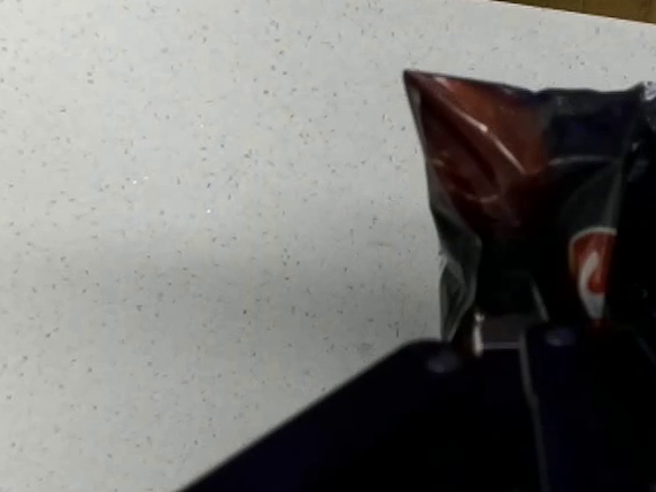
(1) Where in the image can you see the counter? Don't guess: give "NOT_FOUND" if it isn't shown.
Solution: [21, 151]
